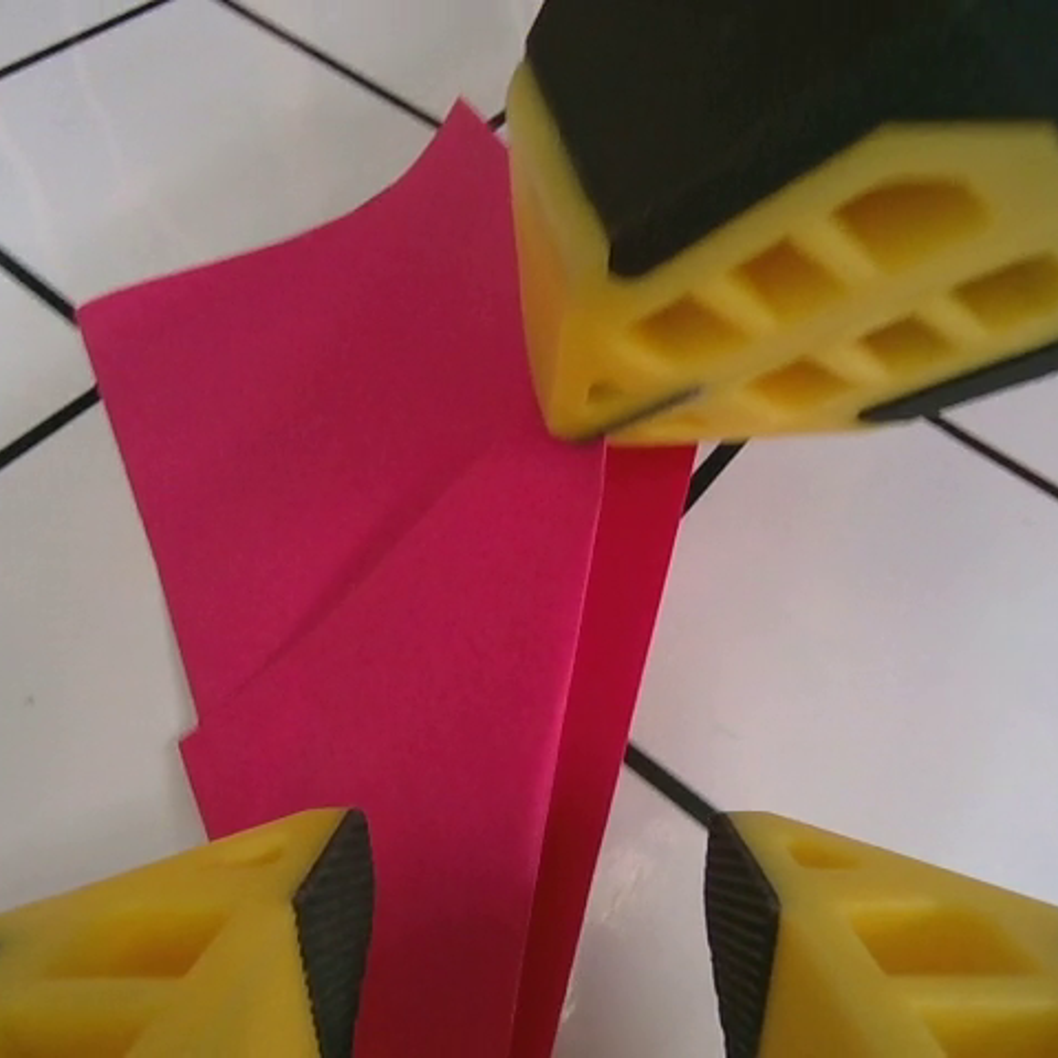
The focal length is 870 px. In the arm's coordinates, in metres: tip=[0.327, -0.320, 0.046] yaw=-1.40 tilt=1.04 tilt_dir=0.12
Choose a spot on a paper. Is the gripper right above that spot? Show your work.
Paper: at (411, 583)
Spot straight below the gripper: (516, 908)
Error right in the picture ≈ -0.018 m
Error up in the picture ≈ 0.048 m
Picture right, in the arm's axes = (cos(yaw), sin(yaw)) = (cos(-1.40), sin(-1.40)) = (0.170, -0.985)
Picture up, in the arm's axes = (-sin(yaw), cos(yaw)) = (0.985, 0.170)
Move = error right · picture right + error up · picture up = -0.018 · (0.170, -0.985) + 0.048 · (0.985, 0.170) = (0.044, 0.026) m
New position = tip + move = (0.327, -0.320) + (0.044, 0.026) = (0.371, -0.294) m
Length of the move = √(0.044² + 0.026²) = 0.051 m
Lined up (within 0.02 m)? 0.051 ≥ 0.02, so no
